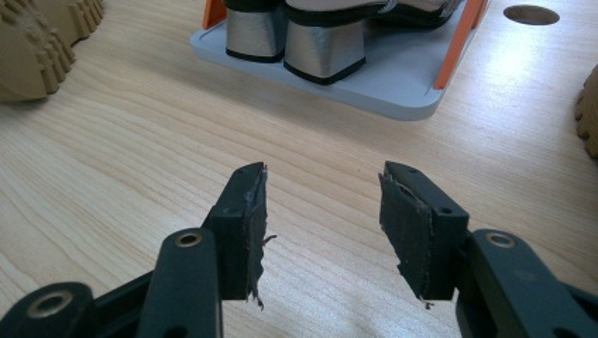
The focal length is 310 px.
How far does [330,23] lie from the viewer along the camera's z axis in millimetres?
206

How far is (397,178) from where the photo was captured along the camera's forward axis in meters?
0.09

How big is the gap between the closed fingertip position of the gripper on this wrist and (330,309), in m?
0.06

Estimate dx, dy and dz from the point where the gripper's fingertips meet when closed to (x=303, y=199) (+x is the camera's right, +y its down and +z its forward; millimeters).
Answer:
(-5, 12, 68)

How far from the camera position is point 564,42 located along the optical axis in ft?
0.90

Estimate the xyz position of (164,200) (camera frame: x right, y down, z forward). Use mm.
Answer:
(-82, 20, 186)

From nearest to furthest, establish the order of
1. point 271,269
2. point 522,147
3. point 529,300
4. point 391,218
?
point 529,300
point 391,218
point 271,269
point 522,147

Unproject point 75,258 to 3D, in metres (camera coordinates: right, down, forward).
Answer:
(-0.121, 0.049, 0.165)

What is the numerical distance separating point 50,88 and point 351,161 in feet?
0.89

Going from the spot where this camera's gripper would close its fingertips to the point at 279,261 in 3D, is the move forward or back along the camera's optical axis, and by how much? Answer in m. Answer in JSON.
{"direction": "forward", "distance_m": 0.044}

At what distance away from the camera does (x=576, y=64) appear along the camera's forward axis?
0.821 feet

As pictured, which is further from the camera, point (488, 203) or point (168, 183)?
point (168, 183)

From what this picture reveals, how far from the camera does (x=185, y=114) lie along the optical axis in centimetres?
24.1

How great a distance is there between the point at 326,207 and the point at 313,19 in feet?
0.42

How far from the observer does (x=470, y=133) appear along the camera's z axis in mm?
207

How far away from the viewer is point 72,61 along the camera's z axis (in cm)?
30.7

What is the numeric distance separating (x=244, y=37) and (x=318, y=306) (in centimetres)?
21.0

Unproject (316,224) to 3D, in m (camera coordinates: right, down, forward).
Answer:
(0.010, 0.031, 0.169)

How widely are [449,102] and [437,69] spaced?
3.2 cm

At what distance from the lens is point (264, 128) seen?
0.732ft

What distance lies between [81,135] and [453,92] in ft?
0.95

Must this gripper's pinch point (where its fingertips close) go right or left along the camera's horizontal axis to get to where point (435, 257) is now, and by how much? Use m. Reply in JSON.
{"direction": "right", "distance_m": 0.024}

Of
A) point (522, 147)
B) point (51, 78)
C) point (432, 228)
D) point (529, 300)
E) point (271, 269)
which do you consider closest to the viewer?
point (529, 300)

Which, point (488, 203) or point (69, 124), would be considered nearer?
point (488, 203)

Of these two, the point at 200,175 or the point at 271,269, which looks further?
the point at 200,175

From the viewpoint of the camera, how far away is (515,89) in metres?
0.23

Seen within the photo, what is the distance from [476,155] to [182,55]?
274 mm
